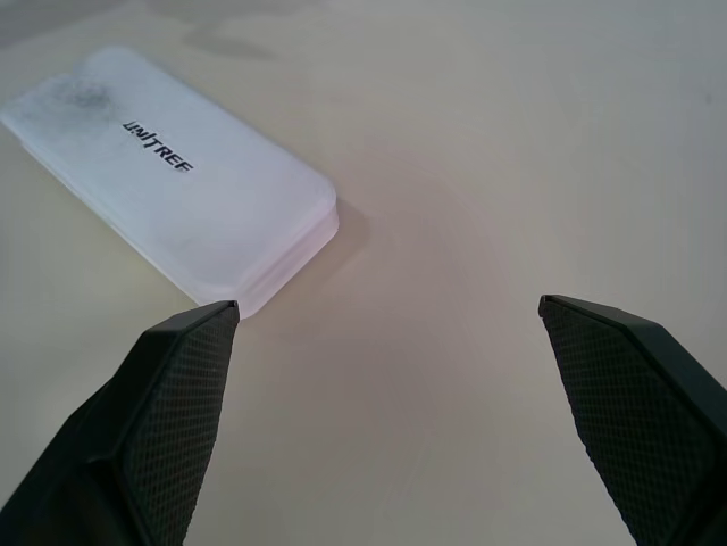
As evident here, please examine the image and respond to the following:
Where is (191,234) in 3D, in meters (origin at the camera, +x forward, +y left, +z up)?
(0.188, 0.070, 0.016)

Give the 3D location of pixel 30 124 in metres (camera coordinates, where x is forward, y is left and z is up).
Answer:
(0.218, 0.161, 0.073)

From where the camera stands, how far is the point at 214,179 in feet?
0.664

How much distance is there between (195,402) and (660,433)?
72 mm

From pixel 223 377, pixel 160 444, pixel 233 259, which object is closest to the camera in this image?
pixel 160 444

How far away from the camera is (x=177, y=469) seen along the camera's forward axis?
67 mm

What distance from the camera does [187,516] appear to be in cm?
7.2

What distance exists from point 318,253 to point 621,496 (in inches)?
6.45

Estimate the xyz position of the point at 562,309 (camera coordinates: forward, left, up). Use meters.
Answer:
(0.091, -0.042, -0.008)

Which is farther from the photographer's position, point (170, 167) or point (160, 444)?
point (170, 167)

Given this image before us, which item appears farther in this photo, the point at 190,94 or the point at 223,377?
the point at 190,94

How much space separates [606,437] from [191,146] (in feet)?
0.666

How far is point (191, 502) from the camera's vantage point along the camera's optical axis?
7.3cm

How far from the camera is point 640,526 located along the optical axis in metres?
0.067

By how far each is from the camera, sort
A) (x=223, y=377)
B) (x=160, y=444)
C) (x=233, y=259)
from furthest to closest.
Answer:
(x=233, y=259) > (x=223, y=377) > (x=160, y=444)

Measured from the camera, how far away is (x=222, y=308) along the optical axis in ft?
0.305

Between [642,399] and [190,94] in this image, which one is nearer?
[642,399]

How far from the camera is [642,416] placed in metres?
0.067

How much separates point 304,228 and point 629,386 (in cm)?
14.5

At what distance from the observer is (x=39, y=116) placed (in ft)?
0.723

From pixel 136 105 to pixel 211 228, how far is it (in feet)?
0.297

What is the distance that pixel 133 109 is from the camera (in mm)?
224

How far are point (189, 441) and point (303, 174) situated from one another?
15.1cm
